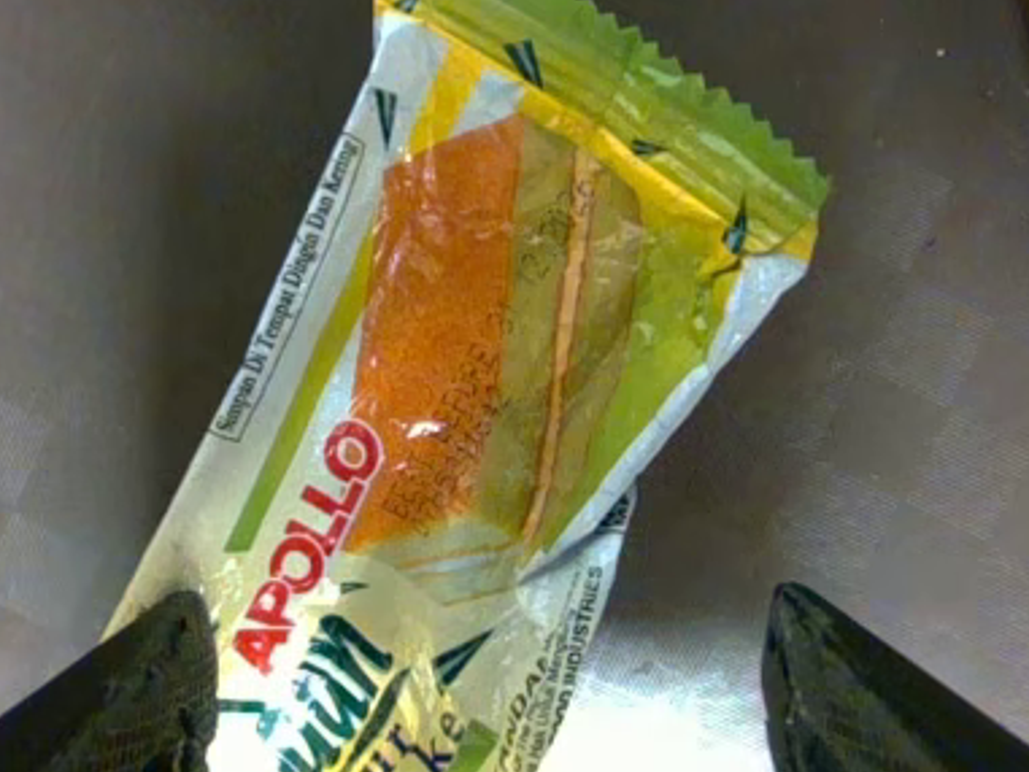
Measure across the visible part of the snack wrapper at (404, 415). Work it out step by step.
Actual size: about 4.3 cm
Edge pixels: (252, 343), (625, 521)
Size in pixels = sqrt((625 - 252)^2 + (521 - 343)^2) = 413 px
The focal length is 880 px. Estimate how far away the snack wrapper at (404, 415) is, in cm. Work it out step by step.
Depth = focal length * actual size / size in pixels = 880 * 4.3 / 413 = 9.2 cm
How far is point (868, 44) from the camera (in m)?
0.106
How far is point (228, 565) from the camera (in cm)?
9.2
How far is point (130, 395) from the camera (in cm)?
11.1
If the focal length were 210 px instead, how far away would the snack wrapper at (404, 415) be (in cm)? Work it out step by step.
Depth = focal length * actual size / size in pixels = 210 * 4.3 / 413 = 2.2 cm
